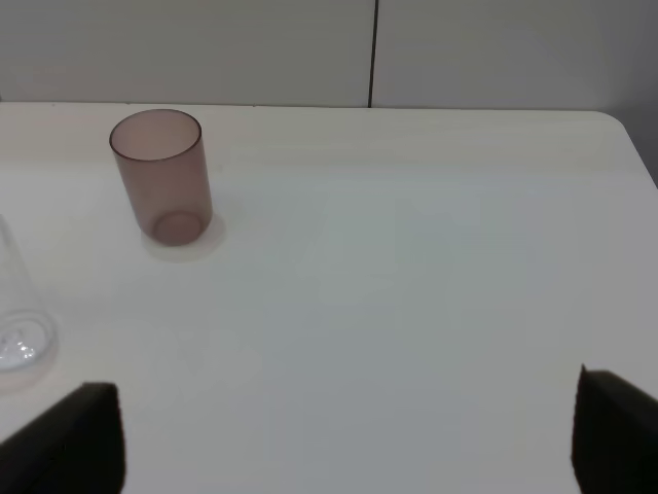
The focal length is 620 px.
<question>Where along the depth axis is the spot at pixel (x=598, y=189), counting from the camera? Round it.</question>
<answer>It's roughly 60 centimetres from the lens.</answer>
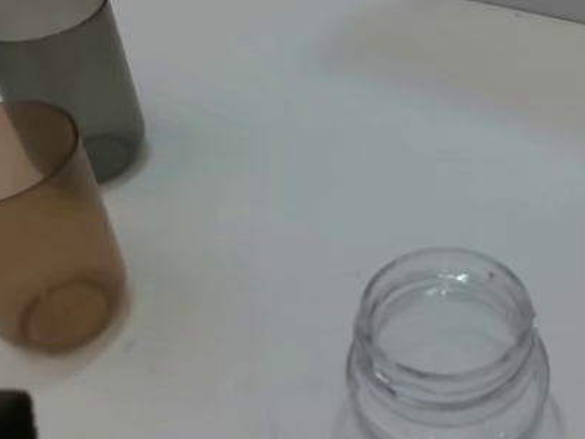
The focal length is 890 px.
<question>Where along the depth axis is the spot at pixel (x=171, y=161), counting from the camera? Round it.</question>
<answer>It's roughly 50 centimetres from the lens.</answer>
